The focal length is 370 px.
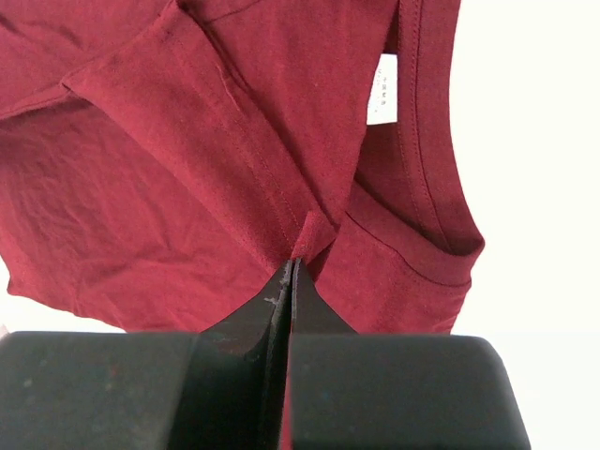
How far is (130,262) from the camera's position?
342 mm

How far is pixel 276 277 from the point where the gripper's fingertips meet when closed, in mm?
25

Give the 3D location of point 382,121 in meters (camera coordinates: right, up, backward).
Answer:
(0.036, 0.049, -0.178)

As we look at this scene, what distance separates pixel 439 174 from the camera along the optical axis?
0.176 m

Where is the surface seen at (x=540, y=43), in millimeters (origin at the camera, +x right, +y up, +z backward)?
(89, 69, -139)

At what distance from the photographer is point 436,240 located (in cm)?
18.8

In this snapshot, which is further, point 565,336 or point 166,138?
point 166,138

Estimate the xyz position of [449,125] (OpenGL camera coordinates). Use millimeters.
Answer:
(64, 44, -166)

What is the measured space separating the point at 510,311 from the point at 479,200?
0.058 metres

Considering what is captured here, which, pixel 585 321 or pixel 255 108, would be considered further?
pixel 255 108

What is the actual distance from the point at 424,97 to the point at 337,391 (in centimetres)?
16.3

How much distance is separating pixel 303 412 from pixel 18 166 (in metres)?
0.484

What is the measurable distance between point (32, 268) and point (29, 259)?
14mm

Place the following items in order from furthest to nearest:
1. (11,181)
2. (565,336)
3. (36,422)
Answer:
1. (11,181)
2. (565,336)
3. (36,422)

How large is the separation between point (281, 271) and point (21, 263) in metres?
0.501

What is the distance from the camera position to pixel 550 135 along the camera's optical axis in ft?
0.482

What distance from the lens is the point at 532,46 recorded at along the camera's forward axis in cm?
14.1

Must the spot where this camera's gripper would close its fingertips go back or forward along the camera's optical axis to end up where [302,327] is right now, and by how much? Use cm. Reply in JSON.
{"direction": "back", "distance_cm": 6.7}

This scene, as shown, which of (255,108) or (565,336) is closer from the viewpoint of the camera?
(565,336)

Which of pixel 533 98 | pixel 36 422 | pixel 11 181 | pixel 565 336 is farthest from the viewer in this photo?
pixel 11 181

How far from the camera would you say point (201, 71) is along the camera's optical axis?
21.5 cm

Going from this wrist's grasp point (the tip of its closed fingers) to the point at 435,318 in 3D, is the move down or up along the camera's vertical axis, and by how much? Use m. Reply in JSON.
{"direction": "down", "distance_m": 0.034}

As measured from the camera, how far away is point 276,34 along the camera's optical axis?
0.195m

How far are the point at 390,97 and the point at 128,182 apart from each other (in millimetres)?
233

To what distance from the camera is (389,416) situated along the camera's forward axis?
0.029 meters

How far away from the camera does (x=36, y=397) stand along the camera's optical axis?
0.031 m

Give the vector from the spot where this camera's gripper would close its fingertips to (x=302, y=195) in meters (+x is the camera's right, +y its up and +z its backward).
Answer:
(0.003, 0.034, -0.053)
